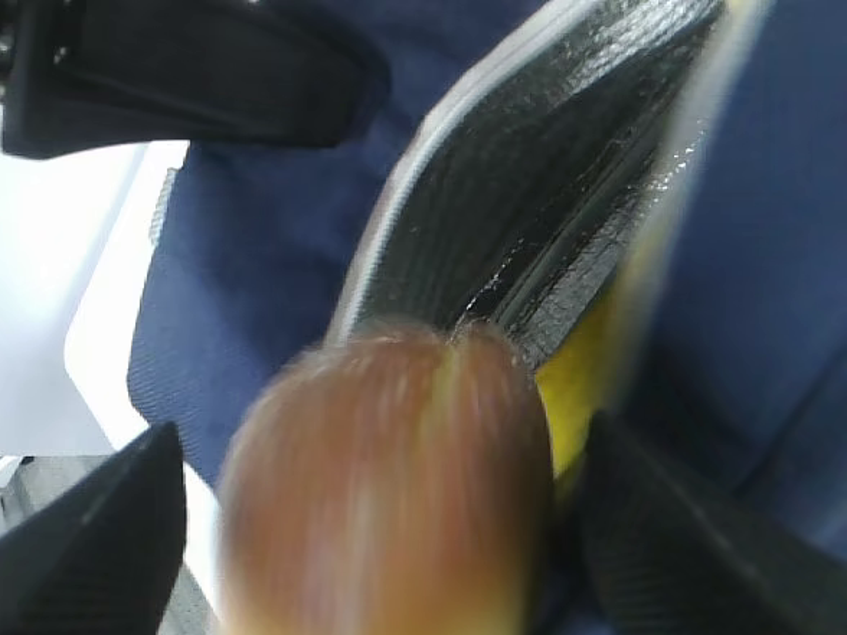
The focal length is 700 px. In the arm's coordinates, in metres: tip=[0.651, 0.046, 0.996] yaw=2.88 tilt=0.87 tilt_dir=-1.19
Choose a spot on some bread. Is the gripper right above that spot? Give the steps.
Bread: at (386, 504)
Spot straight below the gripper: (382, 468)
Error right in the image ≈ 0.012 m
Error up in the image ≈ -0.005 m
Image right, in the arm's axes = (cos(yaw), sin(yaw)) = (cos(2.88), sin(2.88)) = (-0.966, 0.259)
Image up, in the arm's axes = (-sin(yaw), cos(yaw)) = (-0.259, -0.966)
Move = error right × image right + error up × image up = 0.012 × (-0.966, 0.259) + (-0.005) × (-0.259, -0.966) = (-0.010, 0.008) m
Goal = tip + move = (0.651, 0.046) + (-0.010, 0.008) = (0.641, 0.054) m
Distance to move = √((-0.010)² + 0.008²) = 0.013 m
Lined up (within 0.02 m)? 0.013 < 0.02, so yes
